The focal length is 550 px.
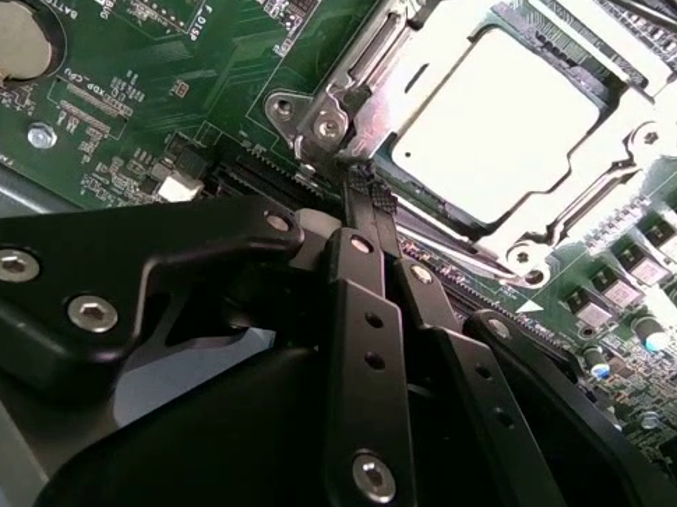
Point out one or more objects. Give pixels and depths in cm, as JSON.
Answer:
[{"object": "round coin battery", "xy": [16, 38], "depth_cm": 13.2}, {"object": "cpu cover", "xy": [633, 130], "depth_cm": 14.4}]

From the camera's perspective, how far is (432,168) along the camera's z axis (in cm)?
14.8

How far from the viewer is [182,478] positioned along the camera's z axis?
2.44 inches

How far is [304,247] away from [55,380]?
61 millimetres

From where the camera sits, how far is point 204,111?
5.84 inches

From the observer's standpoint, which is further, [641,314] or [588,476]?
[641,314]

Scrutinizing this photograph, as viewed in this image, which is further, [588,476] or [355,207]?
[355,207]

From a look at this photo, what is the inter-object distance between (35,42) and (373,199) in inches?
3.73

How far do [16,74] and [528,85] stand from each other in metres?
0.130

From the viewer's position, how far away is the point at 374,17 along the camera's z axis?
13.1 centimetres

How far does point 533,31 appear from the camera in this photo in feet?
0.436

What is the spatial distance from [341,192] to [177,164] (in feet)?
0.141

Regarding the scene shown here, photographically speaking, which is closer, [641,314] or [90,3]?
[90,3]

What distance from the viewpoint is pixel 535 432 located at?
0.102 metres

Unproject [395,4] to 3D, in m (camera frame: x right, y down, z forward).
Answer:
(0.013, -0.058, 0.128)

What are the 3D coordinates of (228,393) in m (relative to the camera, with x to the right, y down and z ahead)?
(-0.015, 0.019, 0.076)

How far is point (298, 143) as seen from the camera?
5.80 inches

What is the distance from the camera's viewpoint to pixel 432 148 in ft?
0.476
